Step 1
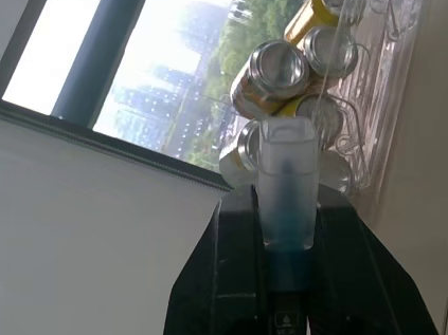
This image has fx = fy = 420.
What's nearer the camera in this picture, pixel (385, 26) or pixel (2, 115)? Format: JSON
{"value": "pixel (385, 26)"}
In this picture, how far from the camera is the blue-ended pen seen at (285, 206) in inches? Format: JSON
{"value_in": 2.9}
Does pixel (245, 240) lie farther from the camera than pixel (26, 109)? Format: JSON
{"value": false}
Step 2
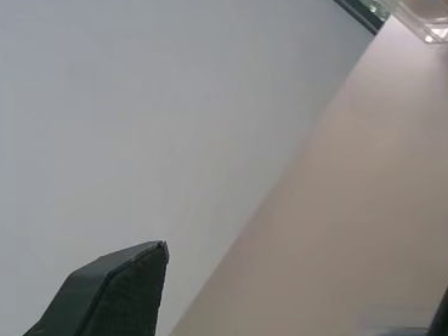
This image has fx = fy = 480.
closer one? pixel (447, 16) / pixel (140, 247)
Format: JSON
{"value": "pixel (140, 247)"}
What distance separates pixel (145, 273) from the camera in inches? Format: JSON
{"value_in": 3.4}
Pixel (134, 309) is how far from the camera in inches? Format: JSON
{"value_in": 3.1}
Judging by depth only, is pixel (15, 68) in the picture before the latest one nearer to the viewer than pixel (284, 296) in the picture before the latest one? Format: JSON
{"value": false}
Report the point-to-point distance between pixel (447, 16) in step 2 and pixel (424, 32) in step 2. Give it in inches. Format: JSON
{"value_in": 1.5}
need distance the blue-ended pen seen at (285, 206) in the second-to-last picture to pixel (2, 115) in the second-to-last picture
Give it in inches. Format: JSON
{"value_in": 28.2}
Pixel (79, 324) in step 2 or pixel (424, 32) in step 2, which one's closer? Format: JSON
{"value": "pixel (79, 324) in step 2"}
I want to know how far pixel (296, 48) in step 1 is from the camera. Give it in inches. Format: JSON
{"value_in": 15.6}
